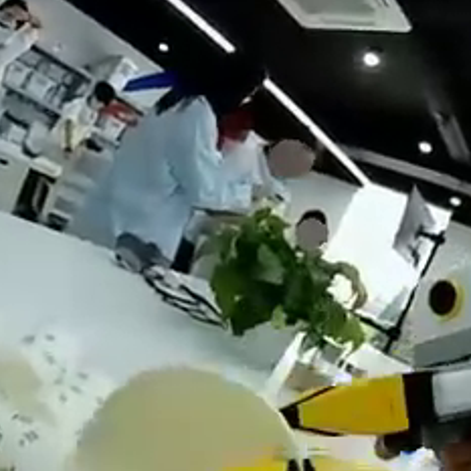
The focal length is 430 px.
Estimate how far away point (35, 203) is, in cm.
265.9
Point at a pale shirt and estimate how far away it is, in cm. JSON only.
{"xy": [168, 170], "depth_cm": 130.1}
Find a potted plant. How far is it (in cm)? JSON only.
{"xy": [267, 281], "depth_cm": 80.6}
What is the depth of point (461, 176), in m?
5.326
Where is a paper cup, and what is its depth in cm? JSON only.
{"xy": [176, 427], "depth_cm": 11.8}
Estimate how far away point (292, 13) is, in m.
2.776
